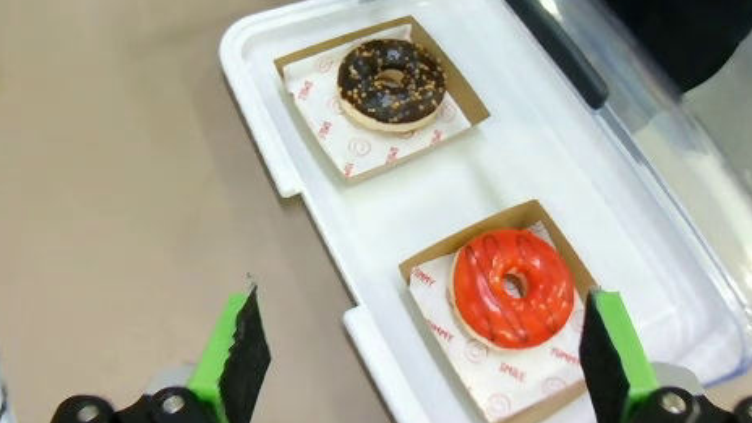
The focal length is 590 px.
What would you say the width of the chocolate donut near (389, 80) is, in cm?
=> Approximately 9.0 cm.
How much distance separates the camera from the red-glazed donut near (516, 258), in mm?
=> I'd estimate 415 mm.
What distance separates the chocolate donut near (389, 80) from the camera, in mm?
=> Somewhere near 494 mm.
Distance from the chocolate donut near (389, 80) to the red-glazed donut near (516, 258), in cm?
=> roughly 18.4 cm
